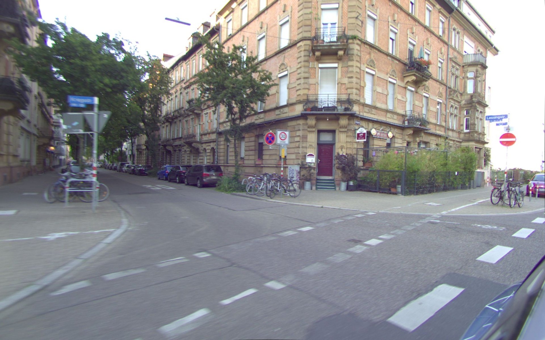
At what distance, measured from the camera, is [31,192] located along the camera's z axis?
13374 millimetres

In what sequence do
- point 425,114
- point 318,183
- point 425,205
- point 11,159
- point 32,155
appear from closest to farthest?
point 425,205 → point 318,183 → point 11,159 → point 425,114 → point 32,155

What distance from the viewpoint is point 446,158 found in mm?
18120

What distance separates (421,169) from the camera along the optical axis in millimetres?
16343

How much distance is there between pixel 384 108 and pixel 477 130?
50.0 ft

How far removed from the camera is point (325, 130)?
1769 centimetres

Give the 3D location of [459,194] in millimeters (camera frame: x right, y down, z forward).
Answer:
(10528, 1462, 15565)

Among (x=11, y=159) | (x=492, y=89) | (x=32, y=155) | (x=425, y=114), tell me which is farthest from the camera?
(x=492, y=89)

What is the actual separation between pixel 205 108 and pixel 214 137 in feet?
13.4

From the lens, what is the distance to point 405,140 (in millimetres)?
20672

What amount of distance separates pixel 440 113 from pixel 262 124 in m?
16.6

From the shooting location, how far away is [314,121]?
16.6 meters

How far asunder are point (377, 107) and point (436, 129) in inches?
367

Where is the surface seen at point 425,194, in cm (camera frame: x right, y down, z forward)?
(836, 142, 1507)

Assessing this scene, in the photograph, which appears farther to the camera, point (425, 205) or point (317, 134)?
point (317, 134)

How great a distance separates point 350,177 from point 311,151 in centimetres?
270

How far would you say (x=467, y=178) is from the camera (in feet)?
65.9

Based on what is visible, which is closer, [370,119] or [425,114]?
[370,119]

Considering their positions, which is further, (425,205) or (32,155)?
(32,155)

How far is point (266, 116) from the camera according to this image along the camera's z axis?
67.5ft

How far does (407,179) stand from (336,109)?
18.3 feet

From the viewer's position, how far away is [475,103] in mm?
27614

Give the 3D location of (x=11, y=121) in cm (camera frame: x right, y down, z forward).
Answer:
(-1653, -280, 1813)
